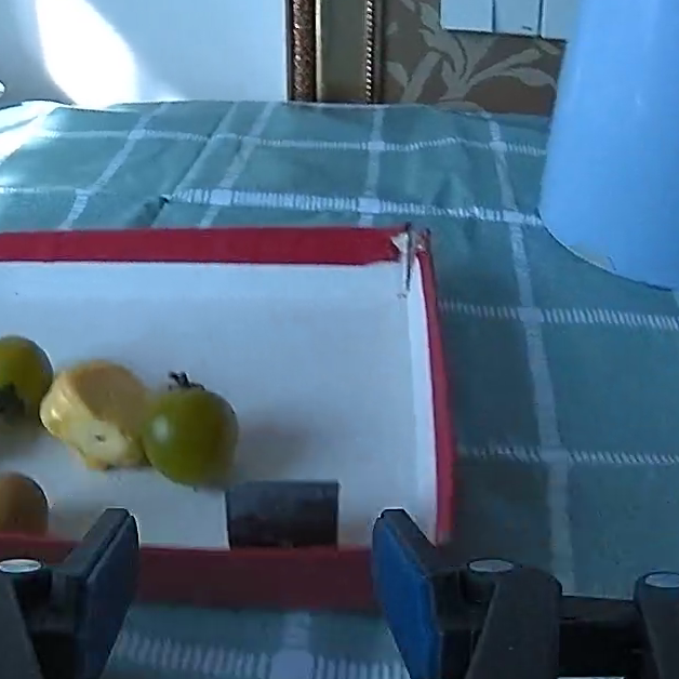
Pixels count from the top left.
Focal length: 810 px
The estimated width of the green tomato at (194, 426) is 0.034 m.
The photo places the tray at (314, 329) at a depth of 0.371 m.
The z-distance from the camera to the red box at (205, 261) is 0.395 m.
